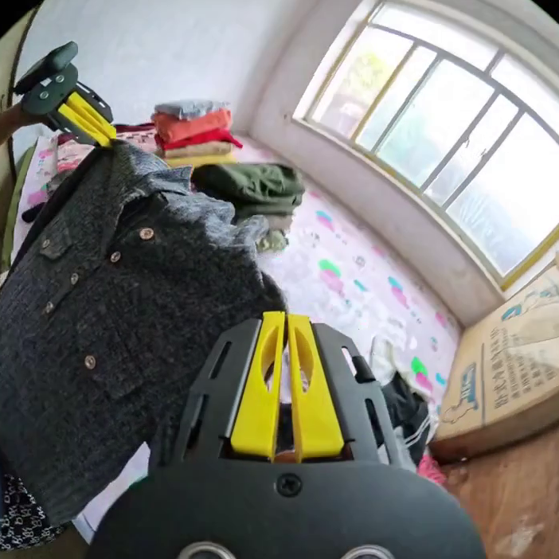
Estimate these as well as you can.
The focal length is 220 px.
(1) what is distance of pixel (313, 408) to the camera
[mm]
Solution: The depth is 64 mm.
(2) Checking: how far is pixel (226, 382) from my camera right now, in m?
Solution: About 0.072 m from the camera.
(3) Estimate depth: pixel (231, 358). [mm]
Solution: Estimated at 83 mm.
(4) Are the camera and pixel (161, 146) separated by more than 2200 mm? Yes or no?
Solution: No
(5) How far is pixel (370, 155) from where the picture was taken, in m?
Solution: Estimated at 2.227 m.
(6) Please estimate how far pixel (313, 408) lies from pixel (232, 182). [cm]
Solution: It's about 80.4 cm.
